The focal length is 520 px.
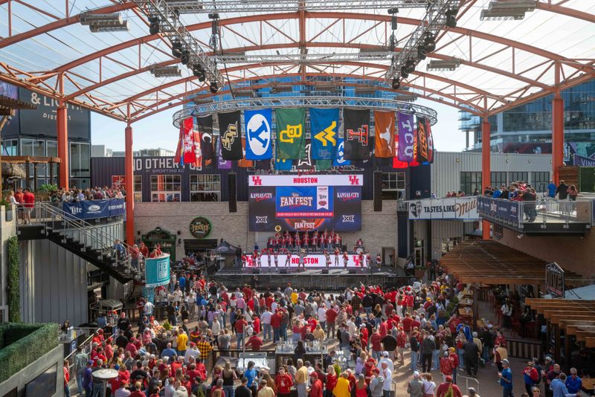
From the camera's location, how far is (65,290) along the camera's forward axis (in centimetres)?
2077

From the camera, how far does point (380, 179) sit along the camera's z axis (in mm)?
34344

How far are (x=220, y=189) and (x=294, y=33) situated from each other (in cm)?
1551

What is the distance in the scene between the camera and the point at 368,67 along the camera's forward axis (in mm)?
27859

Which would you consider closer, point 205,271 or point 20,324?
point 20,324

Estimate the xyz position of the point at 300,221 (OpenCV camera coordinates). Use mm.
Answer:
(222, 1551, 34312)

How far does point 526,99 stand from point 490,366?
51.4ft

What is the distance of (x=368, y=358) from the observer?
1232cm

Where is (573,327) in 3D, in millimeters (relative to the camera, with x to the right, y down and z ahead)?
(6011, 2815, 11305)

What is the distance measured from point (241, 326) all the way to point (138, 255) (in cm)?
757

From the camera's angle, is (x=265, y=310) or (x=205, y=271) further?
(x=205, y=271)

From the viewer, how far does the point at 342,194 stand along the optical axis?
1346 inches

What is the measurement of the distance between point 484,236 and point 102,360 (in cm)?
2403

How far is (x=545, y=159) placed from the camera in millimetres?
39719

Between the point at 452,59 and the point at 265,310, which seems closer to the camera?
the point at 265,310

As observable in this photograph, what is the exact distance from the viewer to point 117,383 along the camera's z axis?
11148mm

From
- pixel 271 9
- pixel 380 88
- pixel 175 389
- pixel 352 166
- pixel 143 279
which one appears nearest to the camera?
pixel 175 389

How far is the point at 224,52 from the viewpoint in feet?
79.7

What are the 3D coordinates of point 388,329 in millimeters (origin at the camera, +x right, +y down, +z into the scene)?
(2776, 3999, 15789)

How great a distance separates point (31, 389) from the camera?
34.4ft

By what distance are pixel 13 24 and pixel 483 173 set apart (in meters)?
24.9

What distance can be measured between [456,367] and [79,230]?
14063mm

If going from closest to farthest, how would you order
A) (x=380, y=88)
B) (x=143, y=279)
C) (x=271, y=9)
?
1. (x=271, y=9)
2. (x=143, y=279)
3. (x=380, y=88)
